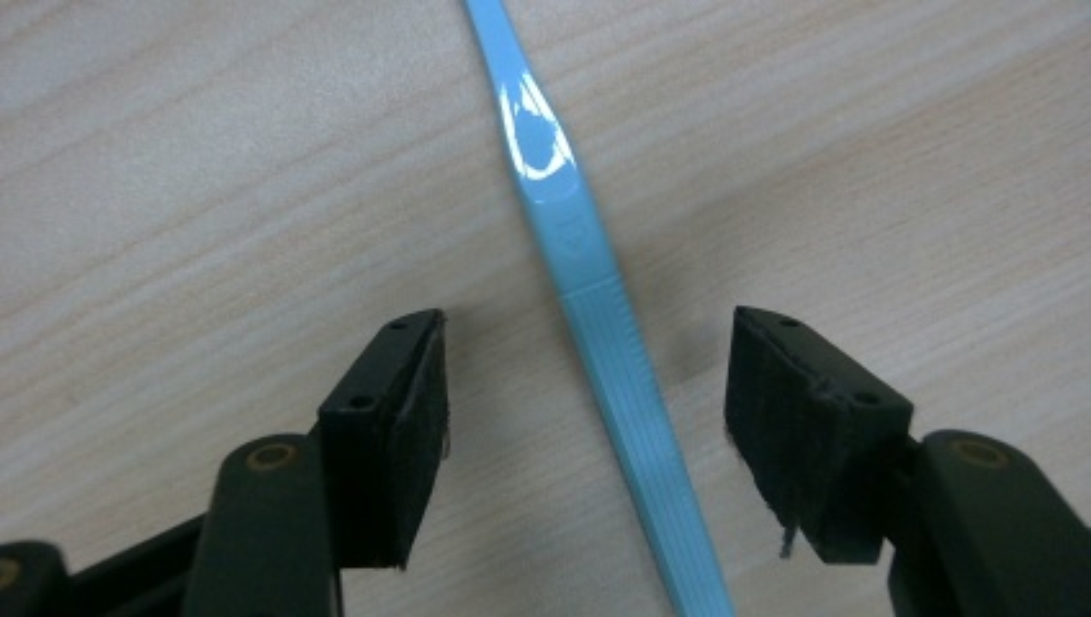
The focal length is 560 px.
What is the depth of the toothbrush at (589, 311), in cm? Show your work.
Real span ≈ 1.3 cm
Edges: (566, 320), (626, 298)
Span in pixels = √((626 − 566)² + (320 − 298)²) = 64 px
Distance from the camera = focal length × real span ÷ span in pixels = 560 × 1.3 ÷ 64 = 11.4 cm
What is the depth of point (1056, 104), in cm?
11.6
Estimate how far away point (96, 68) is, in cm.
9.6
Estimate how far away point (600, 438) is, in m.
0.122
